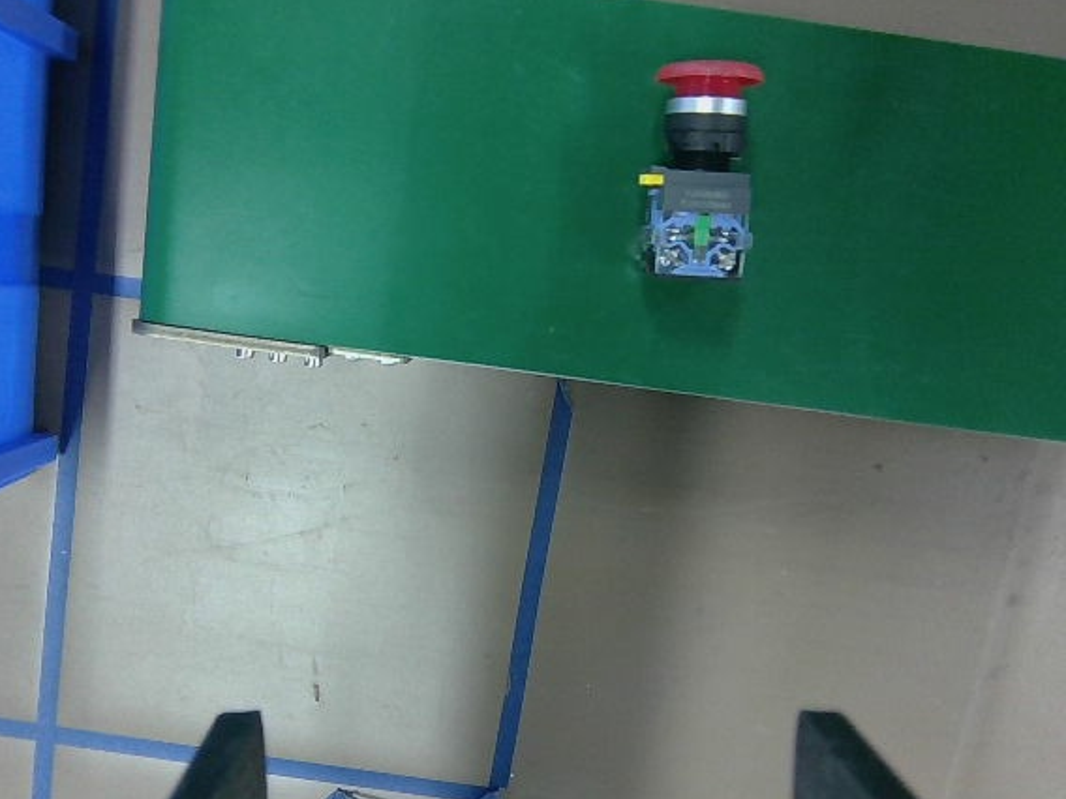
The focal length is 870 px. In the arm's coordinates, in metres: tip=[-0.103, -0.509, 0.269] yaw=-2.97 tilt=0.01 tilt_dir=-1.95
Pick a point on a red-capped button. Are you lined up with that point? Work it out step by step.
Red-capped button: pixel (697, 75)
Spot straight below the gripper: (497, 473)
Gap right in the picture ≈ 0.075 m
Gap up in the picture ≈ 0.165 m
Picture right, in the arm's axes = (cos(yaw), sin(yaw)) = (cos(-2.97), sin(-2.97)) = (-0.985, -0.171)
Picture up, in the arm's axes = (-sin(yaw), cos(yaw)) = (0.171, -0.985)
Move = gap right * picture right + gap up * picture up = 0.075 * (-0.985, -0.171) + 0.165 * (0.171, -0.985) = (-0.046, -0.175) m
New position = tip + move = (-0.103, -0.509) + (-0.046, -0.175) = (-0.149, -0.684) m
Length of the move = sqrt((-0.046)^2 + (-0.175)^2) = 0.181 m
Lined up (within 0.02 m)? 0.181 >= 0.02, so no
